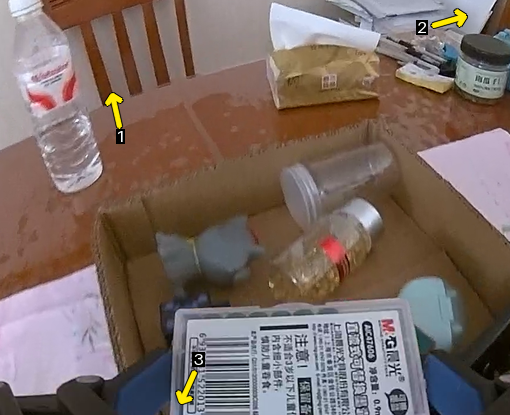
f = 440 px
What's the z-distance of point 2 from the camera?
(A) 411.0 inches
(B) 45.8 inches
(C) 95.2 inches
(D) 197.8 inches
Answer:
B
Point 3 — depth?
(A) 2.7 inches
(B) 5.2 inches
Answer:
B
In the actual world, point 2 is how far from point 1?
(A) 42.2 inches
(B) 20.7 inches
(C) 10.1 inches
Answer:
A
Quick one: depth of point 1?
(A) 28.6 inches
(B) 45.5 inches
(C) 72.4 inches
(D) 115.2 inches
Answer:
B
